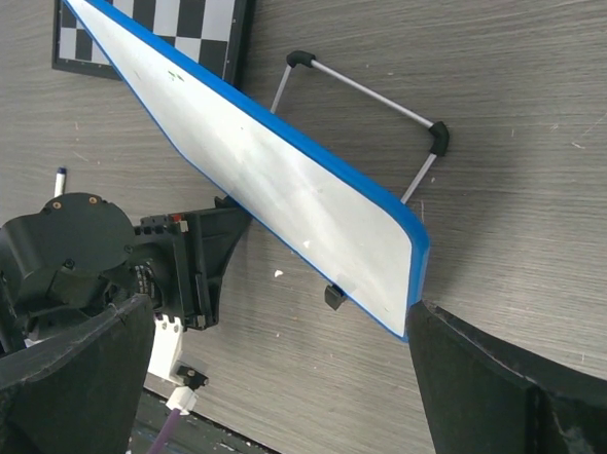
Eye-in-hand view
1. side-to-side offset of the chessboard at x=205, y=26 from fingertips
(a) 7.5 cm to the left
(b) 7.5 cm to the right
a
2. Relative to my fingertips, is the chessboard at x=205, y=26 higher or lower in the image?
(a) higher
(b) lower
a
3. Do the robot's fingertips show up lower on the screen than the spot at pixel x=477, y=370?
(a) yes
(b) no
b
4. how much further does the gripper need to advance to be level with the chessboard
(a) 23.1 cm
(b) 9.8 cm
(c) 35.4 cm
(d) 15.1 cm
c
